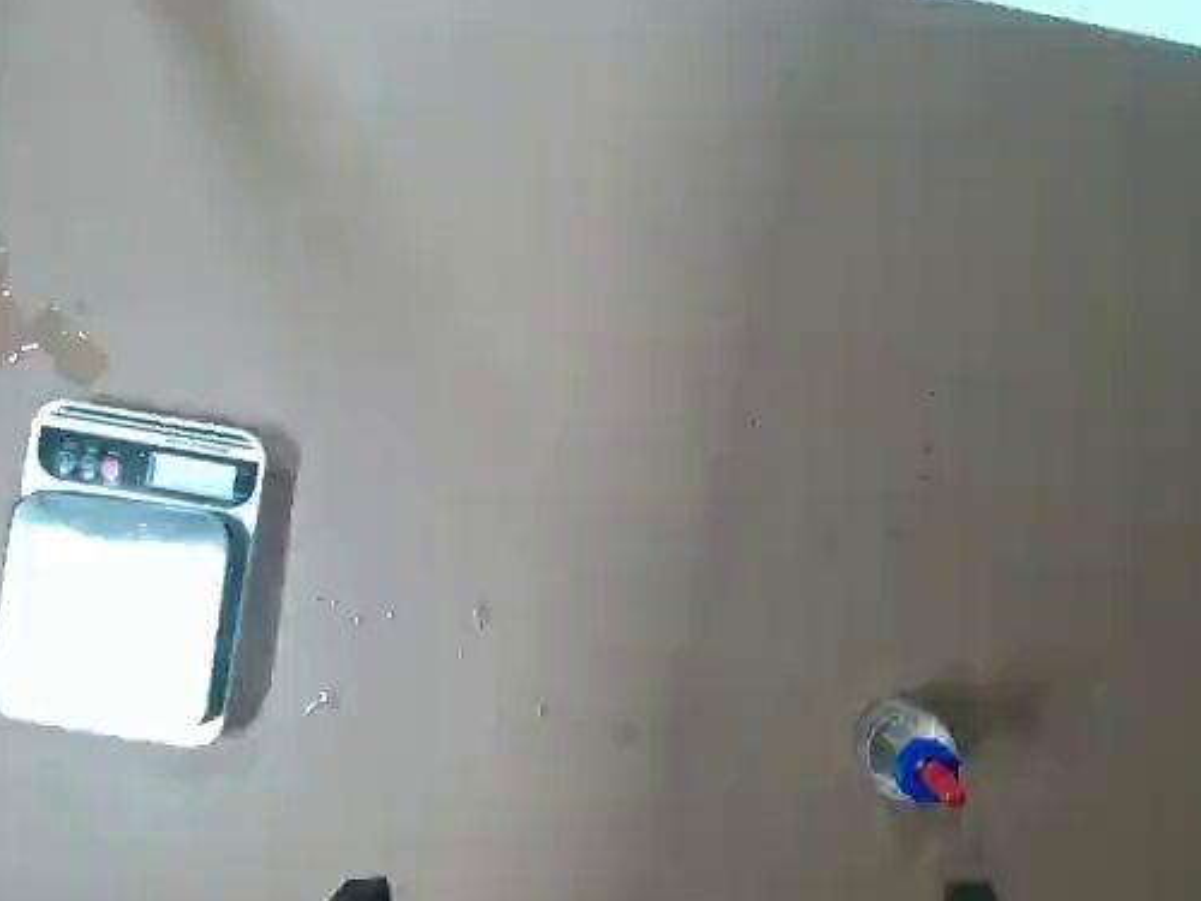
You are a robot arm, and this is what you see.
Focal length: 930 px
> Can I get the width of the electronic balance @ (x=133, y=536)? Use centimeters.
approx. 14.1 centimeters
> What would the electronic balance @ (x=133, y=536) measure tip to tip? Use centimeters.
approx. 20.5 centimeters
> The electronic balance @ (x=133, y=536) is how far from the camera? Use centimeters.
approx. 57.5 centimeters
